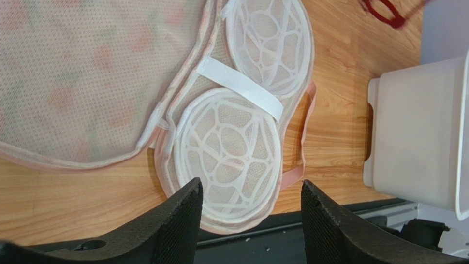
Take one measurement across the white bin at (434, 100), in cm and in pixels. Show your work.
Physical size: about 23.6 cm
Opposite edges: (429, 204), (437, 62)
Apparent size = sqrt((437 - 429)^2 + (204 - 62)^2) = 142 px
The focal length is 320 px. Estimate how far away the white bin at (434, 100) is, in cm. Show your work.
Depth = focal length * physical size / apparent size = 320 * 23.6 / 142 = 53.2 cm
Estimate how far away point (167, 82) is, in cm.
31.7
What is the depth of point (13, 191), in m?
0.236
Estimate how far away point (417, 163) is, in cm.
52.7
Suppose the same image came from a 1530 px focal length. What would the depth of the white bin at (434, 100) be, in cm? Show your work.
Depth = focal length * physical size / apparent size = 1530 * 23.6 / 142 = 254.3 cm
